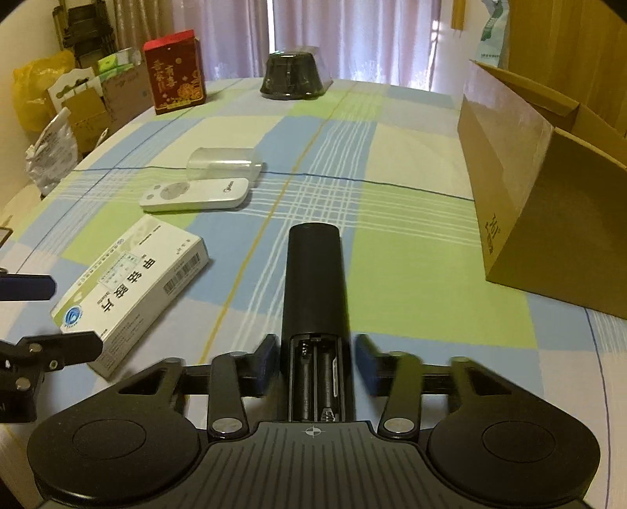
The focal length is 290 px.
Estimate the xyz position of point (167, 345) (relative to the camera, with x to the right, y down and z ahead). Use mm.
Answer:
(-94, 48, 168)

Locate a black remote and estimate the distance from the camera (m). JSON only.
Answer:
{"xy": [314, 282], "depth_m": 0.160}

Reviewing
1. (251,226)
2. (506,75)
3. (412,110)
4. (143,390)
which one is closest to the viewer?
(143,390)

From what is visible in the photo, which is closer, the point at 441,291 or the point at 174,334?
the point at 174,334

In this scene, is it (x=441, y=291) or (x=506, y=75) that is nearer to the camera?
(x=441, y=291)

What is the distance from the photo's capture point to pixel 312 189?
0.912 ft

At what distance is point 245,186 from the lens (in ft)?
0.861

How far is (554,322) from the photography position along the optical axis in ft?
0.557

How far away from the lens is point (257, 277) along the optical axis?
0.206m

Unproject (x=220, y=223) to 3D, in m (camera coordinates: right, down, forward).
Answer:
(-0.081, -0.042, 0.245)

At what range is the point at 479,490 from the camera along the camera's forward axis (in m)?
0.034

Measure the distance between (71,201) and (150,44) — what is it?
33.4cm

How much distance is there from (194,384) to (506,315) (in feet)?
0.661

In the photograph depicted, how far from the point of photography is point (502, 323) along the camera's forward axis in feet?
0.572

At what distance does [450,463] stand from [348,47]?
1.573 meters

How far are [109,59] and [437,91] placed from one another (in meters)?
1.590

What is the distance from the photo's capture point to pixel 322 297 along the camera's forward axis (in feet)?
0.499

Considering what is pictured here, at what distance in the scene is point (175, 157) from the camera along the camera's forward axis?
0.339 meters
